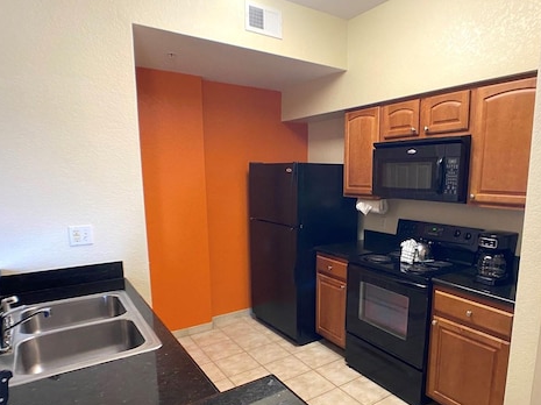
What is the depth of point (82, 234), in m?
1.990
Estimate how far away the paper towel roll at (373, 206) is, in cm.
319.7
